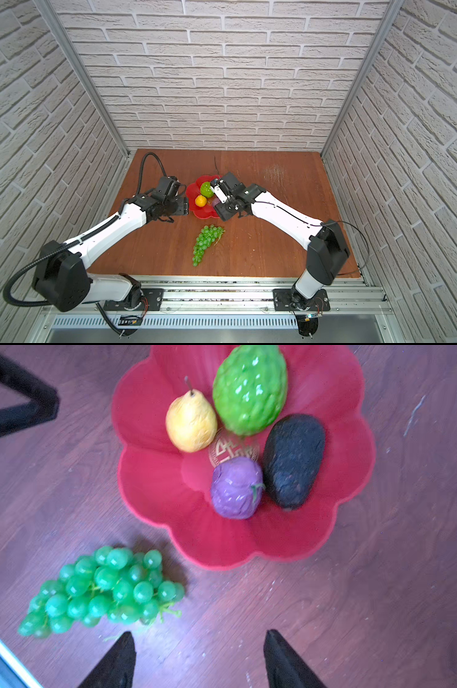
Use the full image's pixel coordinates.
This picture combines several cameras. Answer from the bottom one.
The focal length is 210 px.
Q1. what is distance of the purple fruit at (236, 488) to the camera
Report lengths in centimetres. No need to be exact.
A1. 20 centimetres

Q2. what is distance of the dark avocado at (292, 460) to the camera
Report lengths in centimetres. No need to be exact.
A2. 19 centimetres

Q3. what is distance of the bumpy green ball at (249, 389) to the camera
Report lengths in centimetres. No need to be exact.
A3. 19 centimetres

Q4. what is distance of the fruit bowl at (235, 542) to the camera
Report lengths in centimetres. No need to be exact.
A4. 21 centimetres

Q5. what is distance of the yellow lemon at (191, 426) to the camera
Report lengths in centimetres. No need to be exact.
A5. 21 centimetres

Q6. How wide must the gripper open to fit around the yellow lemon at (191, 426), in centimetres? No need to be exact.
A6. 5 centimetres

